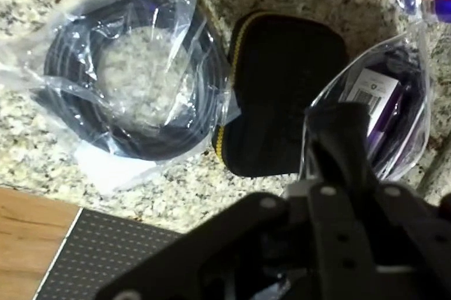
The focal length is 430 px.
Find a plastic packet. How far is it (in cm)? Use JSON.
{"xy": [122, 67], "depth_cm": 32.8}
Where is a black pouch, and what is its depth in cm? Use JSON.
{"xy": [288, 52], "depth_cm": 34.1}
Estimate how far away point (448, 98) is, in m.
0.462
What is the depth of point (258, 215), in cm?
11.4
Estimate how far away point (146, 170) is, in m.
0.342
